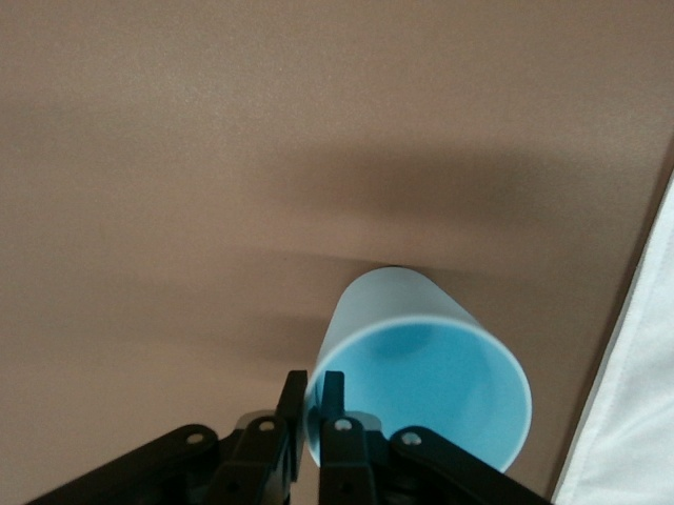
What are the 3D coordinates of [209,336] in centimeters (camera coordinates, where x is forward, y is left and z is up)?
(22.4, 7.2, -4.4)

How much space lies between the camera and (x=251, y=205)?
0.668 ft

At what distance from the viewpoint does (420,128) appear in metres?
0.190

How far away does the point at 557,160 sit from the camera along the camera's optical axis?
0.191m

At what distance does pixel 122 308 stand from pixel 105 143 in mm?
88

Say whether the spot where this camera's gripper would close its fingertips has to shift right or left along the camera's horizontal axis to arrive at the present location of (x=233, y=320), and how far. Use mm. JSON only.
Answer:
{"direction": "left", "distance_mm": 48}

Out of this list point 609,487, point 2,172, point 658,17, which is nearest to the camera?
point 658,17

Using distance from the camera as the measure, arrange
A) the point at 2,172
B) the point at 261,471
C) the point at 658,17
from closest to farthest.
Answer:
the point at 261,471
the point at 658,17
the point at 2,172

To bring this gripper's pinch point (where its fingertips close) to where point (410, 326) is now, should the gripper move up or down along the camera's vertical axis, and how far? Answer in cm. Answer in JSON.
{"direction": "up", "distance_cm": 2.5}

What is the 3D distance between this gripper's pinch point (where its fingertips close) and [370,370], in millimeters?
58

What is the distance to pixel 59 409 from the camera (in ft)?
0.796

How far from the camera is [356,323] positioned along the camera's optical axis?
0.142m

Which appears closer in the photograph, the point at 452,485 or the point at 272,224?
the point at 452,485

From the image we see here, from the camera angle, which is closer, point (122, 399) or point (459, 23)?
point (459, 23)

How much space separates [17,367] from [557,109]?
32.0 cm

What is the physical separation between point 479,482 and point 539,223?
0.467ft

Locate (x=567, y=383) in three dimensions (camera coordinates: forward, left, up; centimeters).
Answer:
(22.2, -12.4, -6.9)

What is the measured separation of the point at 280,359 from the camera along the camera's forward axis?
22.6 cm

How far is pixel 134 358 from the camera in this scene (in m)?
0.231

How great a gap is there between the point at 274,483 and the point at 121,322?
0.540 feet

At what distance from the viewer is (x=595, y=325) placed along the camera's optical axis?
0.696 ft

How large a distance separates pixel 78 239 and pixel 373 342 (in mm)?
166

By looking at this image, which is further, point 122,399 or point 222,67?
point 122,399

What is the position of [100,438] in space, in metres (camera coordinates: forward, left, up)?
(0.247, 0.146, -0.111)

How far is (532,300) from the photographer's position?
8.27 inches

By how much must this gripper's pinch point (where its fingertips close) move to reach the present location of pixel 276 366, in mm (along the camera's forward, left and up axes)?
(63, 25, 1)

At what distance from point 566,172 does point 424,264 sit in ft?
0.260
